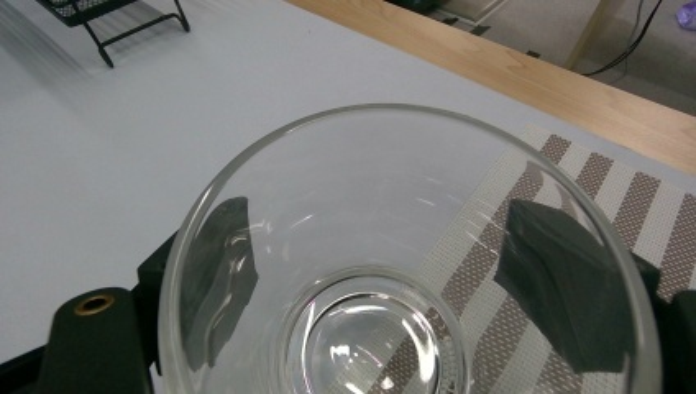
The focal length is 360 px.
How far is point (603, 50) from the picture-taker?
134.7cm

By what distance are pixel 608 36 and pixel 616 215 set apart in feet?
5.40

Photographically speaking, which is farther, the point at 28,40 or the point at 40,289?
the point at 28,40

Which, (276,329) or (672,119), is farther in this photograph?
(672,119)

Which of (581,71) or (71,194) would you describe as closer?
(71,194)

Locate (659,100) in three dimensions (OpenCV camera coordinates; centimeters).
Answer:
(105.8, -32.8, 119.7)

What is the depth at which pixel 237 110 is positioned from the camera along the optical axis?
0.22m

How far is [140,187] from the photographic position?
0.609 feet

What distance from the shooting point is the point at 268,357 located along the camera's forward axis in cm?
11.7

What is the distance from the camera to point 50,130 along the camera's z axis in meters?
0.21

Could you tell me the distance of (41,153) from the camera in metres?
0.20

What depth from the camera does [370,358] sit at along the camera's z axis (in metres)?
0.12

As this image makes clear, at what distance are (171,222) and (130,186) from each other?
0.119ft

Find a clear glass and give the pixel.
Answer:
(411,253)

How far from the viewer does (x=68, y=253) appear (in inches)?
6.47

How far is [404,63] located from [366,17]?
10.7 cm

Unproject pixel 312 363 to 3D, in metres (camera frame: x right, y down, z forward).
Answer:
(-0.011, 0.055, 0.118)

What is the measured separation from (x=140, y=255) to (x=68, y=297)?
0.03 m
